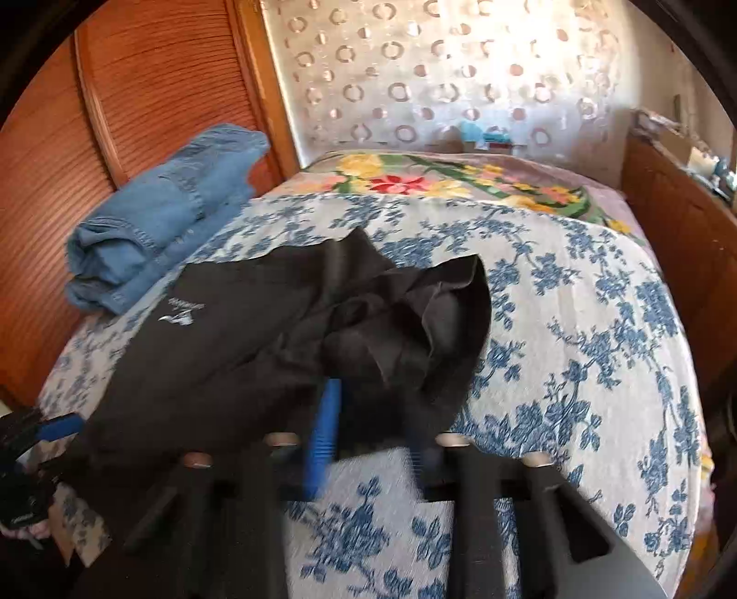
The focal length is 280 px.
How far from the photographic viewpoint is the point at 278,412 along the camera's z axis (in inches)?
5.06

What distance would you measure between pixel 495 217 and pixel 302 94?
2152 millimetres

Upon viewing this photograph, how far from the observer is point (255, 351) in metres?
0.163

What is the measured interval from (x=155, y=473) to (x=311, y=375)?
112mm

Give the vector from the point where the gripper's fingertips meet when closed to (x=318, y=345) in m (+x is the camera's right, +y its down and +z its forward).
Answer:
(-0.028, -0.019, 0.023)

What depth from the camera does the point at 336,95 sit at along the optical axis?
62.52 inches

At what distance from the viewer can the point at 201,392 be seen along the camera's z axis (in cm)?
14.4

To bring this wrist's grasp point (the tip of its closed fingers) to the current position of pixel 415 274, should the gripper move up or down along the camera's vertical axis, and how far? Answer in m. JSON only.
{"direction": "up", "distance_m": 0.061}

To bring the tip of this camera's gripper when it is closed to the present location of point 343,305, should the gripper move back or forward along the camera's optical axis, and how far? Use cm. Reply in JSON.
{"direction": "forward", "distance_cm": 4.2}

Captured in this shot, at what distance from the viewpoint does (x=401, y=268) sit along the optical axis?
0.604ft

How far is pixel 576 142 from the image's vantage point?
1204 mm

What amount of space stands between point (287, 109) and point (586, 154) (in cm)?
217.1

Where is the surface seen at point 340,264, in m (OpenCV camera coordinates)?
(-0.020, -0.035, 0.200)

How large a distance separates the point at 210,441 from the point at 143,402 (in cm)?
7.0

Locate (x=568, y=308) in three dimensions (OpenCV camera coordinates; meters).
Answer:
(0.138, -0.004, 0.162)

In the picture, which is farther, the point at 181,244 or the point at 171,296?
the point at 181,244

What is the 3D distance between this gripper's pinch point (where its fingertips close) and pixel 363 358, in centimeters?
1.8

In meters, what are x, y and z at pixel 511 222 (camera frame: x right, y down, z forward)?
(0.136, -0.086, 0.236)

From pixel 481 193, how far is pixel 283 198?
76.0cm

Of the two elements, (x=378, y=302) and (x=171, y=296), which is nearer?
(x=378, y=302)

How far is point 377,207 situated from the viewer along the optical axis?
28.4 centimetres

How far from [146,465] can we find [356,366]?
0.140 metres

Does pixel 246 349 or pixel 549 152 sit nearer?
pixel 246 349

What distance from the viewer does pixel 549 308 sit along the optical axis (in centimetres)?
16.6

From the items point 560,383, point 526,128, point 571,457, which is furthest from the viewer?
point 526,128

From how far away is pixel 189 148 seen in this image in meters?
0.280

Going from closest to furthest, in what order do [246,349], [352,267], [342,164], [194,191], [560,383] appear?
[560,383] < [246,349] < [352,267] < [194,191] < [342,164]
